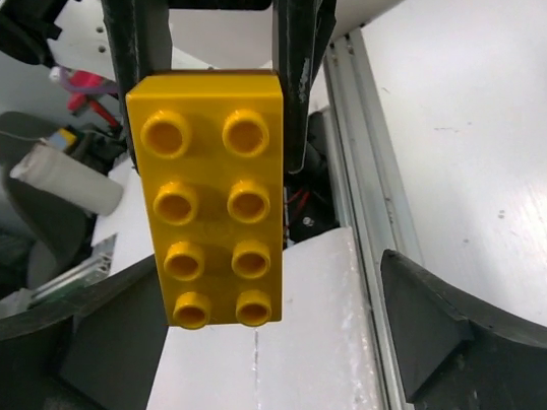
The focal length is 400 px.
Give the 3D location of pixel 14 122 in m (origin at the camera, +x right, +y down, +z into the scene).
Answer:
(-1.598, -0.513, 2.535)

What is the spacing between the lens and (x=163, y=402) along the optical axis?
0.53 metres

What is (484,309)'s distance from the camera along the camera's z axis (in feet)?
0.29

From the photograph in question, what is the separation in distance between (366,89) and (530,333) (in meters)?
0.53

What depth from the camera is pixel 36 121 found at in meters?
2.63

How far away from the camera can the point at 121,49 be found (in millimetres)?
98

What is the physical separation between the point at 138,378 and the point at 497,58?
49.1cm

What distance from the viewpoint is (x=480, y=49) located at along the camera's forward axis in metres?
0.46

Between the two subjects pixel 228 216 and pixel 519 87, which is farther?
pixel 519 87

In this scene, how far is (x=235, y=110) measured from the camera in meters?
0.08

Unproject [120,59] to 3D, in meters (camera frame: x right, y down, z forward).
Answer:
(-0.037, -0.035, 0.099)

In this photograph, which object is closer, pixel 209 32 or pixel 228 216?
pixel 228 216

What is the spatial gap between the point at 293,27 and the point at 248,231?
51 millimetres

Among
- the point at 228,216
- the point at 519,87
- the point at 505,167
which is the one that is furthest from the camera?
the point at 519,87

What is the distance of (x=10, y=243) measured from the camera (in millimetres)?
2602

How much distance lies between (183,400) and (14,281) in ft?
9.04

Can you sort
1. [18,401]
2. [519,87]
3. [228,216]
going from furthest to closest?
[519,87] > [228,216] > [18,401]

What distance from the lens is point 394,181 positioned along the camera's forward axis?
0.46m

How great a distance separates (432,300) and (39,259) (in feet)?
7.68

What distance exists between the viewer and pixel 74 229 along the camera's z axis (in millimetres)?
1905

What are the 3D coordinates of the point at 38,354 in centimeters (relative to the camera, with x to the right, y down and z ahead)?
(-4.1, 2.6, 7.1)

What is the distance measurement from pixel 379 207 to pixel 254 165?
0.40 m

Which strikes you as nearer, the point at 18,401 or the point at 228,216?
the point at 18,401
